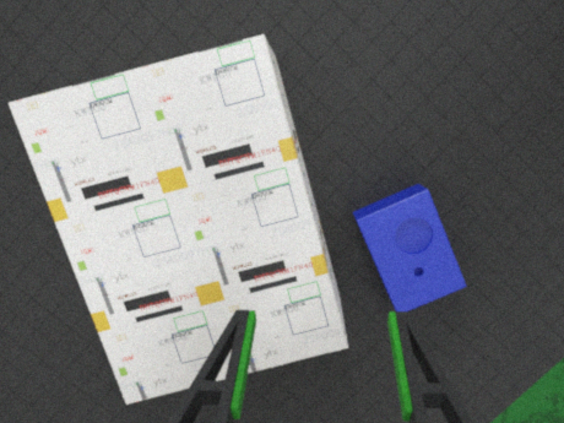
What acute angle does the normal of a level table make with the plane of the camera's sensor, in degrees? 76°.
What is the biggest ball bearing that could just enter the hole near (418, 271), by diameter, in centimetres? 0.7 cm.
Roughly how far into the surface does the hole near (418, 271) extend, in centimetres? 0.7 cm.
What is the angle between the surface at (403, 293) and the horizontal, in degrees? 0°.
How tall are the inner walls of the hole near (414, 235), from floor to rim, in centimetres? 0.3 cm.
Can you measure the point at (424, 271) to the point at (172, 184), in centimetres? 18.3 cm.
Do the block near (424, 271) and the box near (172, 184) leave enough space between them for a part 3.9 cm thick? No.
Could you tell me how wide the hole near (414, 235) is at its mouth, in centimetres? 2.7 cm.
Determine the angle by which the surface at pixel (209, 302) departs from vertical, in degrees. 90°.
